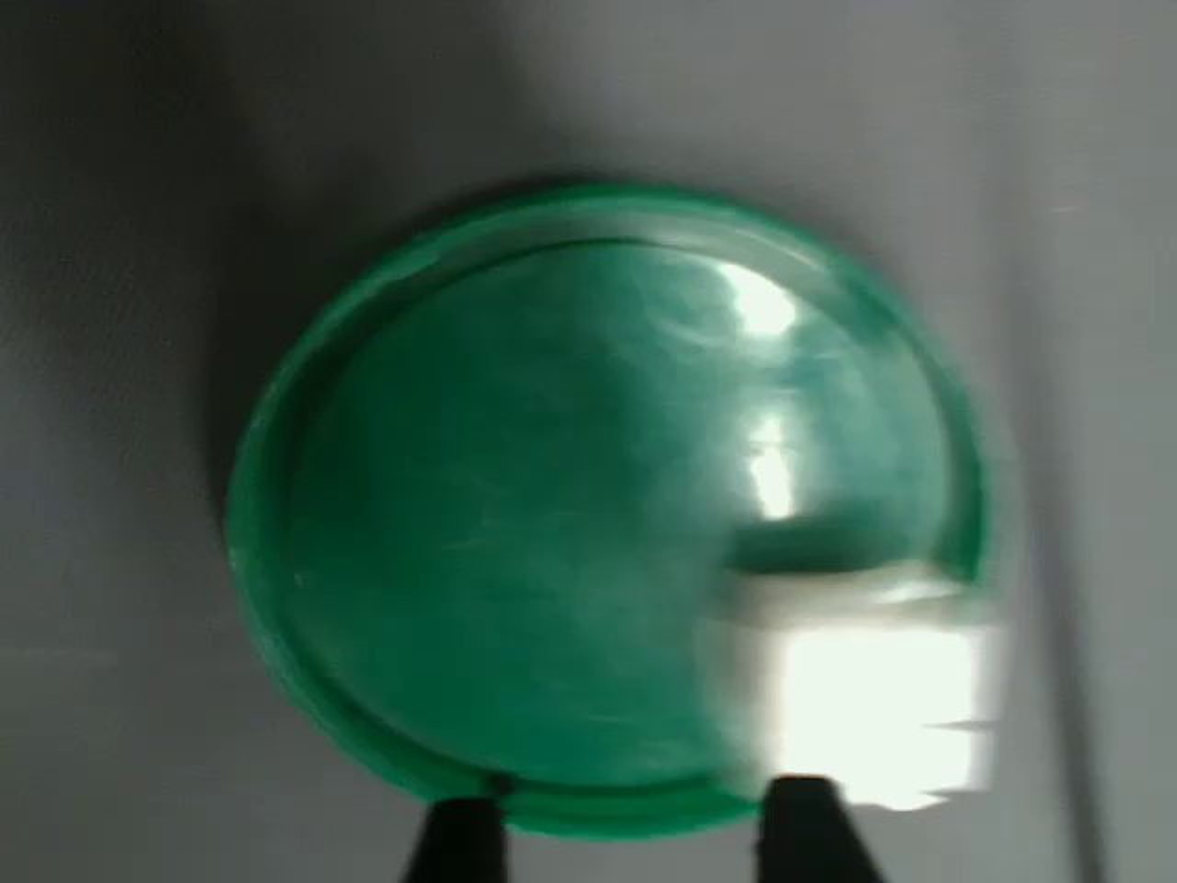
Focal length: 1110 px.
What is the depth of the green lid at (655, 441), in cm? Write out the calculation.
Physical size: about 8.5 cm
Opposite edges: (347, 750), (839, 257)
Size in pixels = sqrt((839 - 347)^2 + (750 - 257)^2) = 697 px
Depth = focal length * physical size / size in pixels = 1110 * 8.5 / 697 = 13.5 cm
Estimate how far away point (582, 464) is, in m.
0.128
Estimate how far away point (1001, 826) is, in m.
0.161
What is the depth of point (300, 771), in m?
0.151
